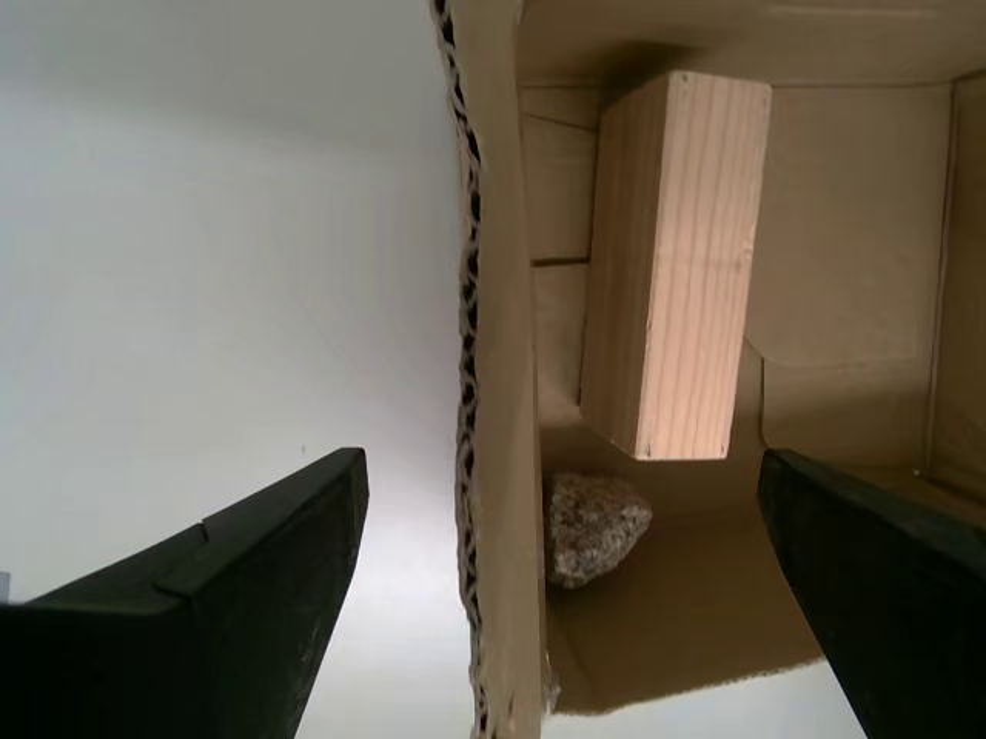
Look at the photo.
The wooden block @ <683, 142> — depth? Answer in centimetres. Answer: Approx. 18.7 cm.
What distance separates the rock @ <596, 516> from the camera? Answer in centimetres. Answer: Approx. 22.9 cm.
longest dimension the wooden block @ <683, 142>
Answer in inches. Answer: Approx. 4.8 in.
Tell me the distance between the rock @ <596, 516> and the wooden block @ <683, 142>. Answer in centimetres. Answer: Approx. 13.4 cm.
